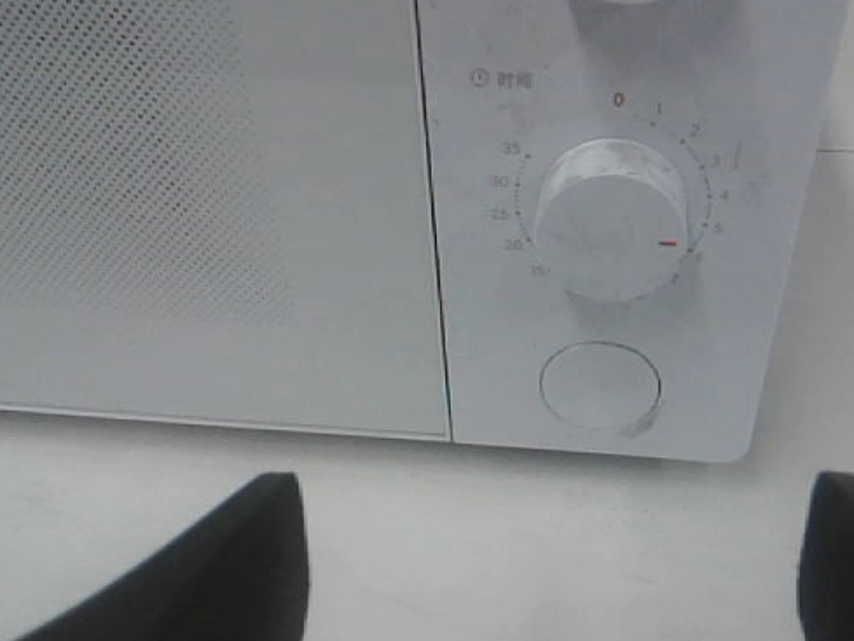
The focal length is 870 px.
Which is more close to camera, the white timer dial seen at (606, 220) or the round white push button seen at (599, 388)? white timer dial
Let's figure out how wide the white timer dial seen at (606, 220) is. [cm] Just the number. 3.6
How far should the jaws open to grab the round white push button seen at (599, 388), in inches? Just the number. 1.4
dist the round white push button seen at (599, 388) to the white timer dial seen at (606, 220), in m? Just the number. 0.070
